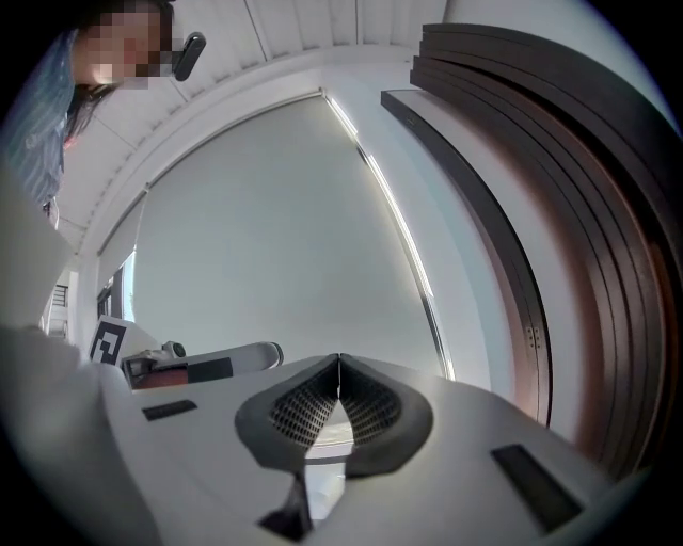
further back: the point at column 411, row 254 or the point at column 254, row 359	the point at column 411, row 254
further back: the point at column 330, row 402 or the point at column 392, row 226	the point at column 392, row 226
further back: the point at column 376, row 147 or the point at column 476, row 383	the point at column 376, row 147
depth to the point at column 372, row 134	0.552 m
